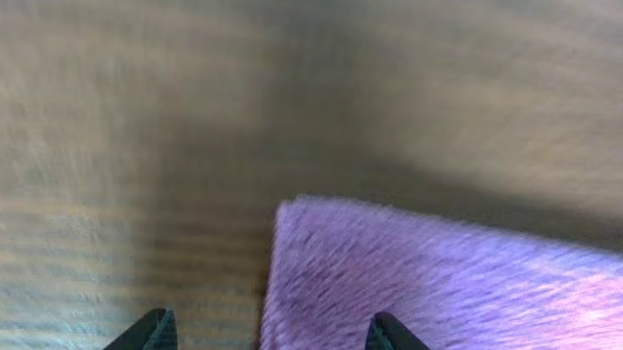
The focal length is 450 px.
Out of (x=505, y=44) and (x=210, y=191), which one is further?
(x=505, y=44)

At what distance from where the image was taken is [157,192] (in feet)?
0.449

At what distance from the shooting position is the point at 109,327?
128 mm

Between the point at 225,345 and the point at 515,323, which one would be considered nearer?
the point at 225,345

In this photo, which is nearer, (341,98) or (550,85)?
(341,98)

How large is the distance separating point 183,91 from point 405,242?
89 mm

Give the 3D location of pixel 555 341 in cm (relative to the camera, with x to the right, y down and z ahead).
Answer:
(8.4, 5.8, 16.2)

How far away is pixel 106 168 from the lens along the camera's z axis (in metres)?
0.134

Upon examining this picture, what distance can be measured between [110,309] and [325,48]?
0.112 metres

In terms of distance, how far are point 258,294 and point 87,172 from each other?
66 mm

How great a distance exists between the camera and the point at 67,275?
0.416ft

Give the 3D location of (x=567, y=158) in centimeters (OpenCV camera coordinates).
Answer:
(9.6, -0.6, 17.7)

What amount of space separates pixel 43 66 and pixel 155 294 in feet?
0.264

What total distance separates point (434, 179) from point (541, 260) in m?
0.046

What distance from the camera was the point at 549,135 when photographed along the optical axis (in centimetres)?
17.7

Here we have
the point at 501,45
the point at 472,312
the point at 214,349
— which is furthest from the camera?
the point at 501,45

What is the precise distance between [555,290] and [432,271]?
46 millimetres

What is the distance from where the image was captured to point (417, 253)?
15.3 cm

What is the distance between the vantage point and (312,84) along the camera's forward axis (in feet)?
0.510

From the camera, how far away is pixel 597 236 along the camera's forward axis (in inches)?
6.90

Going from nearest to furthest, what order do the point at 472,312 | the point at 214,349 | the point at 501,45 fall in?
the point at 214,349, the point at 472,312, the point at 501,45

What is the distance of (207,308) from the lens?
0.136 m

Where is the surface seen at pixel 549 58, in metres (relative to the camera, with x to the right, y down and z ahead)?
(0.092, -0.046, 0.182)
